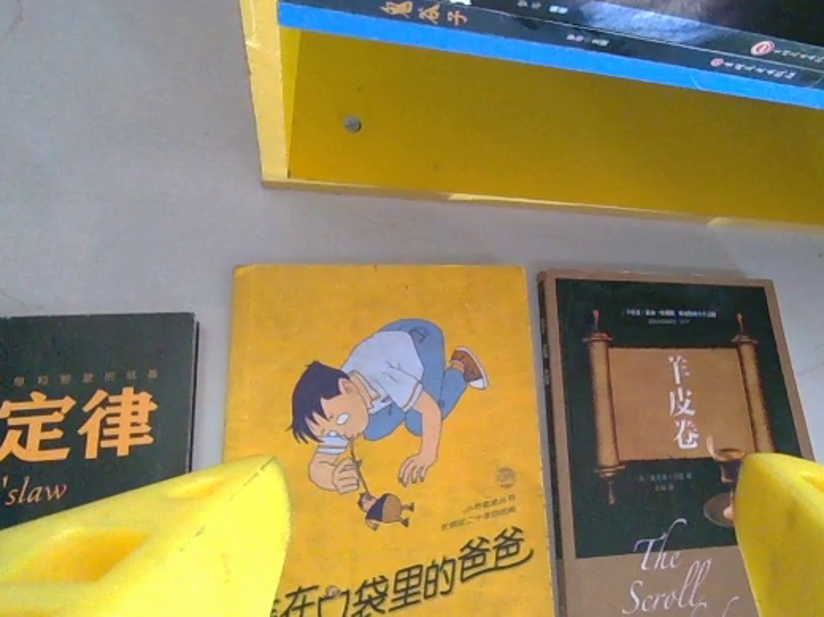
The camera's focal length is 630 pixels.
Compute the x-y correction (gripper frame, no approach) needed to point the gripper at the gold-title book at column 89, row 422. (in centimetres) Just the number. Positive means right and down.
[-17, 10]
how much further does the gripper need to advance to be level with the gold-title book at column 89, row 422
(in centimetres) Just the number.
13
